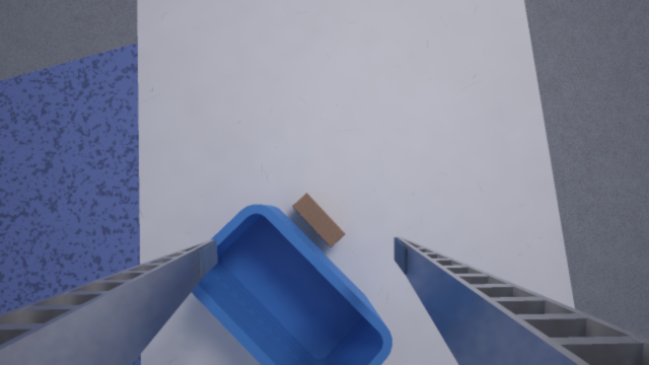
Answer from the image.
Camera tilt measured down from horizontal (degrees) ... 83 deg
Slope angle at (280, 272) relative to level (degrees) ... 0 deg
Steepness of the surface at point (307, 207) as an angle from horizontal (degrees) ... 0 deg
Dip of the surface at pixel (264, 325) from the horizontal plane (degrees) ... 90 deg
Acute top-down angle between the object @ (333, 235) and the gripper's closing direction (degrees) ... 48 deg
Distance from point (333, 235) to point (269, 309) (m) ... 0.091 m
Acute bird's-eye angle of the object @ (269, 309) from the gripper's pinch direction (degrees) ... 46 deg
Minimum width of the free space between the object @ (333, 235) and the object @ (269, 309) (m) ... 0.009 m
